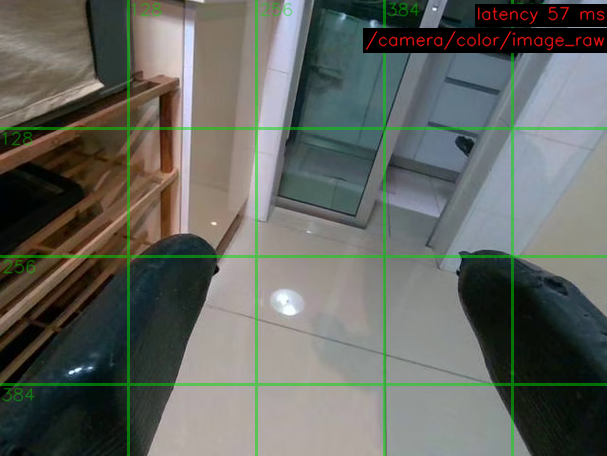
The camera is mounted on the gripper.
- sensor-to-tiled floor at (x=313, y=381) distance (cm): 91.7
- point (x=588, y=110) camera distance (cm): 101.6
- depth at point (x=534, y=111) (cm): 104.4
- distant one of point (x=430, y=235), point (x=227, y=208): point (x=430, y=235)
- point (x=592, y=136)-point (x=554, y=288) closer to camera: point (x=554, y=288)
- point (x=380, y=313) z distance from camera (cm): 113.1
